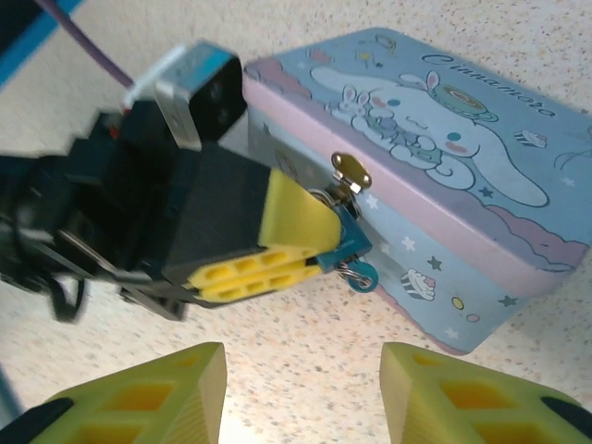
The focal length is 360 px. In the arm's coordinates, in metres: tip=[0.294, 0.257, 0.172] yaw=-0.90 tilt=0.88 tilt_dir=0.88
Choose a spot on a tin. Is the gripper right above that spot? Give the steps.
Tin: at (444, 157)
Where the gripper would land: (363, 368)
Offset right in the picture ≈ 0.051 m
Offset up in the picture ≈ 0.078 m
Picture right, in the arm's axes = (cos(yaw), sin(yaw)) = (cos(-0.90), sin(-0.90)) = (0.622, -0.783)
Picture up, in the arm's axes = (-sin(yaw), cos(yaw)) = (0.783, 0.622)
Move = offset right × picture right + offset up × picture up = 0.051 × (0.622, -0.783) + 0.078 × (0.783, 0.622) = (0.093, 0.009) m
New position = tip + move = (0.294, 0.257) + (0.093, 0.009) = (0.387, 0.266) m
Length of the move = √(0.093² + 0.009²) = 0.093 m
Lined up (within 0.02 m)? 0.093 ≥ 0.02, so no
